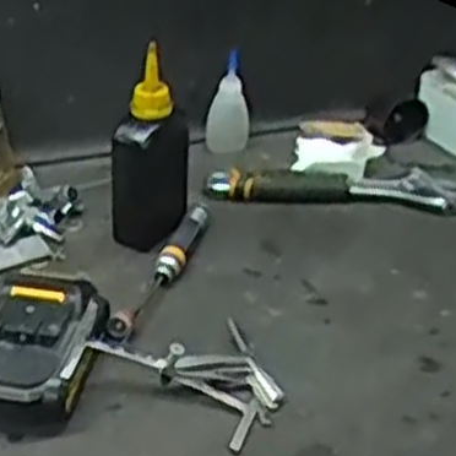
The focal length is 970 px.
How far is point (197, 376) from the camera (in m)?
0.58
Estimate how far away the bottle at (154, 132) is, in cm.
68.8
